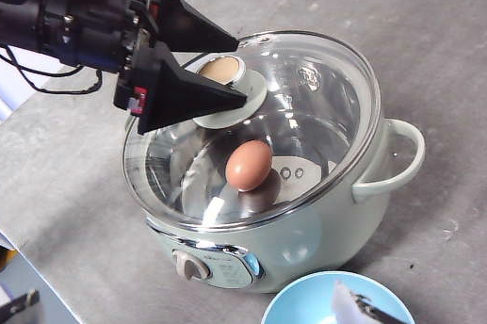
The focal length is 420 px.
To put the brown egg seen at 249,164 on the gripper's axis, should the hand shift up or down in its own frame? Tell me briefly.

You'd move down.

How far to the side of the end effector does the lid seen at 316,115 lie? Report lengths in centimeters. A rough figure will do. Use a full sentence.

Taken left-right from the claw, the lid seen at 316,115 is located 13 cm right.

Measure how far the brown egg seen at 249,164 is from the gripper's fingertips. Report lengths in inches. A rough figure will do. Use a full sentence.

Distance from the claw tips to the brown egg seen at 249,164 is estimated at 12 in.

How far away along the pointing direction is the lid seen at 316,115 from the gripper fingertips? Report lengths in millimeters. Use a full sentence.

The along-axis distance from the fingertips to the lid seen at 316,115 works out to 340 mm.

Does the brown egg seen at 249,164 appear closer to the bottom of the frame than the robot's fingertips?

No.

